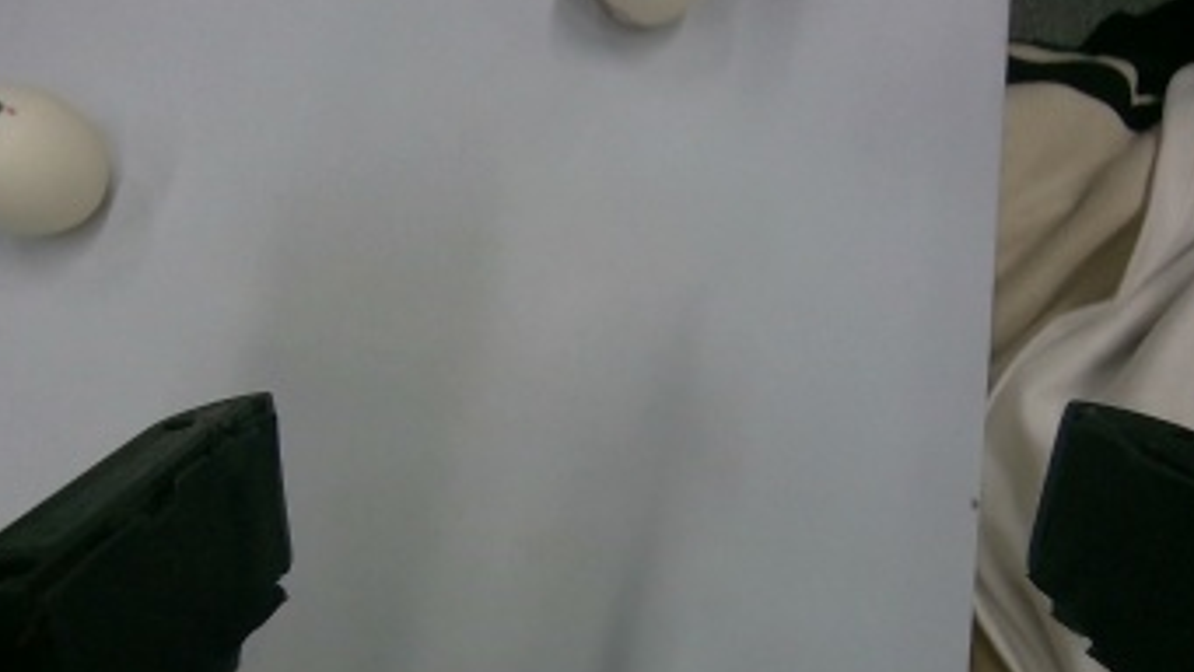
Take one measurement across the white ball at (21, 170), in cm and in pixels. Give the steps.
True size ≈ 3.7 cm
Opposite edges: (21, 89), (21, 232)
Apparent size = 232 − 89 = 143 px
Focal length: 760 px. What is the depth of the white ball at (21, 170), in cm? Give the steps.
Distance = focal length × true size / apparent size = 760 × 3.7 / 143 = 19.7 cm
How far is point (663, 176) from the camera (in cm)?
23.0
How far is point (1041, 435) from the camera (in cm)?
24.4
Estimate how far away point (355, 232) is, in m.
0.23
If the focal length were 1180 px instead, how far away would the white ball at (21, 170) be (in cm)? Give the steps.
Distance = focal length × true size / apparent size = 1180 × 3.7 / 143 = 30.5 cm
